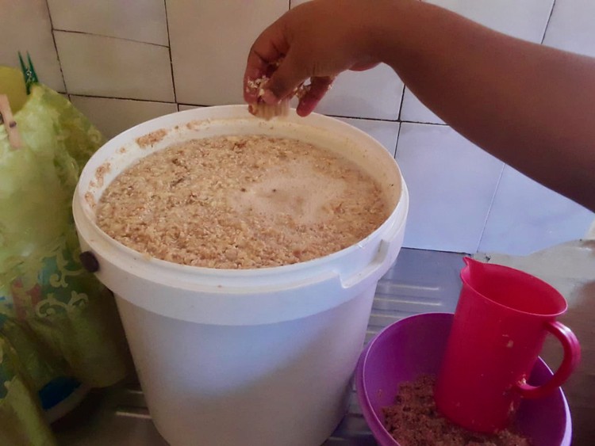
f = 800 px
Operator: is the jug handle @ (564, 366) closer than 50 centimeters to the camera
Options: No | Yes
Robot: No
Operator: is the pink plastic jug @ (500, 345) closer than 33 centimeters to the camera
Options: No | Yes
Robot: No
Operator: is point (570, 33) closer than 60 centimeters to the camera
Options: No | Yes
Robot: No
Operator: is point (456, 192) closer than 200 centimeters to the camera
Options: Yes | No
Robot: Yes
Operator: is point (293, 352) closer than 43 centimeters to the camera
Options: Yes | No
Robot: No
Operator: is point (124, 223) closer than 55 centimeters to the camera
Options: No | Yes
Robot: No
